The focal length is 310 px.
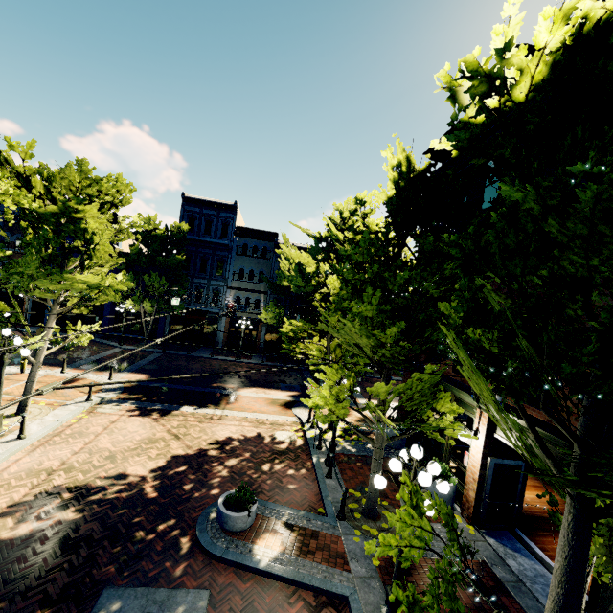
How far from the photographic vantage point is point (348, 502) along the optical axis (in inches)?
378

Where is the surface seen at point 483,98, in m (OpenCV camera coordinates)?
(1.55, -1.83, 2.70)

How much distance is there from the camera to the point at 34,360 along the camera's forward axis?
11922 mm

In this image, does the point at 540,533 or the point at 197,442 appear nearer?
the point at 540,533

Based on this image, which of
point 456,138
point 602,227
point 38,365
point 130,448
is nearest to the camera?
point 602,227

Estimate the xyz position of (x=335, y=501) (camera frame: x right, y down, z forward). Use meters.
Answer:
(0.91, 6.09, 9.57)

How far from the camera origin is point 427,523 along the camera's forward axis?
11.7 ft

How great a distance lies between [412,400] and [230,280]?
2490 centimetres

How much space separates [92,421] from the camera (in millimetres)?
12586

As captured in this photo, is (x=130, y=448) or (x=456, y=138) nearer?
(x=456, y=138)

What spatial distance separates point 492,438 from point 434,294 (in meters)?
5.78

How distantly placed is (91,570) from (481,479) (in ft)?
33.5

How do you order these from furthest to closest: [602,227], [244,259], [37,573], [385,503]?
1. [244,259]
2. [385,503]
3. [37,573]
4. [602,227]

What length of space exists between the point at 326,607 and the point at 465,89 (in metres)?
9.06

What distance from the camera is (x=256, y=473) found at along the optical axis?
10.7m

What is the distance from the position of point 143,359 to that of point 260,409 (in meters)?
11.7

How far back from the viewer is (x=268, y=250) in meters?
29.6

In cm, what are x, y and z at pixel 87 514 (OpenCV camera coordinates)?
(-560, 533, 784)

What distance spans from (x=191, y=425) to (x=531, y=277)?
1387 centimetres

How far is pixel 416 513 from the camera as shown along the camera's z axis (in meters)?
3.53

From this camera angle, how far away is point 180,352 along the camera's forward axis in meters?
26.0

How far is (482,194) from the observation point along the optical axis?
1129cm

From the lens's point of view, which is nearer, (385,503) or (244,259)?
(385,503)
